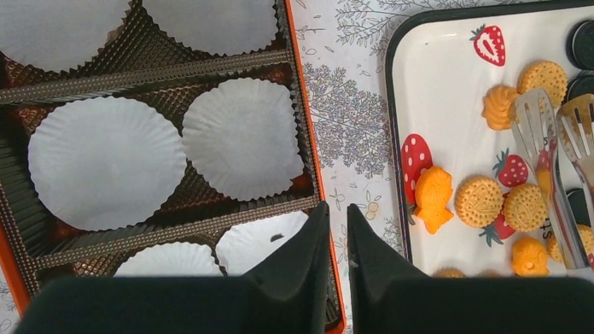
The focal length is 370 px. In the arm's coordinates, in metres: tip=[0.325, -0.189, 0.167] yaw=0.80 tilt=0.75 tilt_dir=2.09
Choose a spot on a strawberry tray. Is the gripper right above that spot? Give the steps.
Strawberry tray: at (462, 51)
Going straight down, the gripper lands at: (295, 159)
Error right in the picture ~ 0.153 m
Error up in the picture ~ 0.090 m
Picture right, in the arm's axes = (cos(yaw), sin(yaw)) = (cos(0.80), sin(0.80)) = (0.697, 0.717)
Picture up, in the arm's axes = (-sin(yaw), cos(yaw)) = (-0.717, 0.697)
Move = error right * picture right + error up * picture up = 0.153 * (0.697, 0.717) + 0.090 * (-0.717, 0.697) = (0.042, 0.172) m
Target = tip + move = (0.325, -0.189) + (0.042, 0.172) = (0.367, -0.017) m
Distance to move = sqrt(0.042**2 + 0.172**2) = 0.177 m
Lined up (within 0.02 m)? 0.177 >= 0.02, so no
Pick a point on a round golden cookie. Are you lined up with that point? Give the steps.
Round golden cookie: at (480, 199)
Going straight down, the gripper lands at: (295, 159)
Error right in the picture ~ 0.171 m
Error up in the picture ~ -0.044 m
Picture right, in the arm's axes = (cos(yaw), sin(yaw)) = (cos(0.80), sin(0.80)) = (0.697, 0.717)
Picture up, in the arm's axes = (-sin(yaw), cos(yaw)) = (-0.717, 0.697)
Move = error right * picture right + error up * picture up = 0.171 * (0.697, 0.717) + (-0.044) * (-0.717, 0.697) = (0.151, 0.092) m
Target = tip + move = (0.325, -0.189) + (0.151, 0.092) = (0.476, -0.097) m
Distance to move = sqrt(0.151**2 + 0.092**2) = 0.177 m
Lined up (within 0.02 m)? 0.177 >= 0.02, so no
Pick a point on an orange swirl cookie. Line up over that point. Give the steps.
Orange swirl cookie: at (502, 94)
Going straight down, the gripper lands at: (295, 159)
Error right in the picture ~ 0.190 m
Error up in the picture ~ 0.052 m
Picture right, in the arm's axes = (cos(yaw), sin(yaw)) = (cos(0.80), sin(0.80)) = (0.697, 0.717)
Picture up, in the arm's axes = (-sin(yaw), cos(yaw)) = (-0.717, 0.697)
Move = error right * picture right + error up * picture up = 0.190 * (0.697, 0.717) + 0.052 * (-0.717, 0.697) = (0.095, 0.172) m
Target = tip + move = (0.325, -0.189) + (0.095, 0.172) = (0.420, -0.017) m
Distance to move = sqrt(0.095**2 + 0.172**2) = 0.196 m
Lined up to begin with (within 0.02 m)? 0.196 >= 0.02, so no
